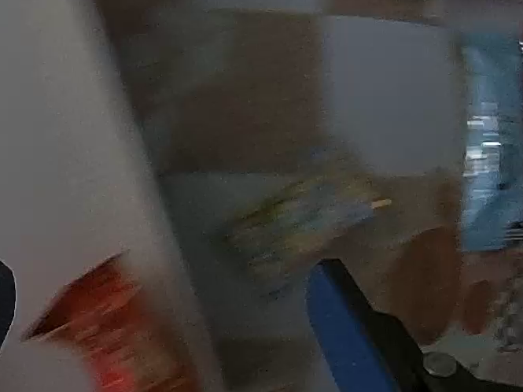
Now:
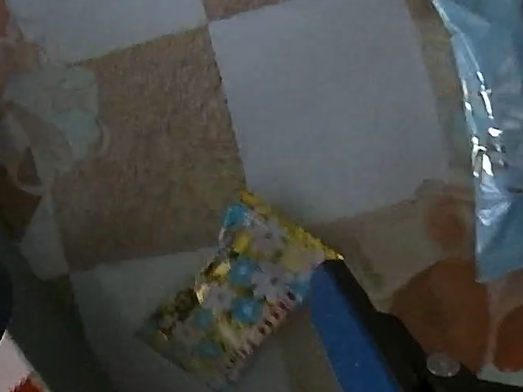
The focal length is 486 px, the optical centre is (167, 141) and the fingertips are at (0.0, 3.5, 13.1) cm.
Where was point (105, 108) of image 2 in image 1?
[231, 50]
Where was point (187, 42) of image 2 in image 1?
[304, 23]
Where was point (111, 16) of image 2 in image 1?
out of view
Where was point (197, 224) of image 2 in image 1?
[284, 155]
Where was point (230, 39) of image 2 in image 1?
[334, 31]
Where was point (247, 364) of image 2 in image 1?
[295, 279]
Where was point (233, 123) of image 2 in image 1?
[325, 90]
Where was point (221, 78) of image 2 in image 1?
[323, 55]
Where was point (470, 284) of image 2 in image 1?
[452, 251]
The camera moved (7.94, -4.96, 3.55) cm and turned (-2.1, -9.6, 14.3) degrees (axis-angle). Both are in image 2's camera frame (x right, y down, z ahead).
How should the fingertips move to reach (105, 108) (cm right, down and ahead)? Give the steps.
Same point in image 1: (231, 50)
Lens distortion: small
Without the rotation = (231, 50) rotated by (2.1, 9.6, -14.3) degrees = (288, 4)
Shift in x = 288 − 105 = 183 px
Pixels from centre = 288 − 167 = 121 px
Depth = (focal length × move right − pixels from centre × move ahead) ÷ shift = (486 × 7.94 − 121 × 3.55) ÷ 183 = (3858.84 − 429.55) ÷ 183 = 3429.29 ÷ 183 = 18.7 cm
Right of the camera = (x − centre x) × depth ÷ focal length = (105 − 167) × 18.7 ÷ 486 = -2.4 cm
Down from the camera = (y − centre y) × depth ÷ focal length = (108 − 141) × 18.7 ÷ 486 = -1.3 cm
Offset = (right, down, depth) − fingertips = (-2.4, -1.3, 18.7) − (0.0, 3.5, 13.1) = (-2.4, -4.8, 5.6) cm
Between the fingers? no
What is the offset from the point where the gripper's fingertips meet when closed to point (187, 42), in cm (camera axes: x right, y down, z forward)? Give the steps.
Same point in image 1: (304, 23)
Lens distortion: small
Without the rotation = (304, 23) rotated by (2.1, 9.6, -14.3) degrees = (359, -47)
Shift in x = 359 − 187 = 172 px
Pixels from centre = 359 − 167 = 192 px
Depth = (focal length × move right − pixels from centre × move ahead) ÷ shift = (486 × 7.94 − 192 × 3.55) ÷ 172 = (3858.84 − 681.6) ÷ 172 = 3177.24 ÷ 172 = 18.5 cm
Right of the camera = (x − centre x) × depth ÷ focal length = (187 − 167) × 18.5 ÷ 486 = 0.8 cm
Down from the camera = (y − centre y) × depth ÷ focal length = (42 − 141) × 18.5 ÷ 486 = -3.8 cm
Offset = (right, down, depth) − fingertips = (0.8, -3.8, 18.5) − (0.0, 3.5, 13.1) = (0.8, -7.3, 5.4) cm
Between the fingers? no
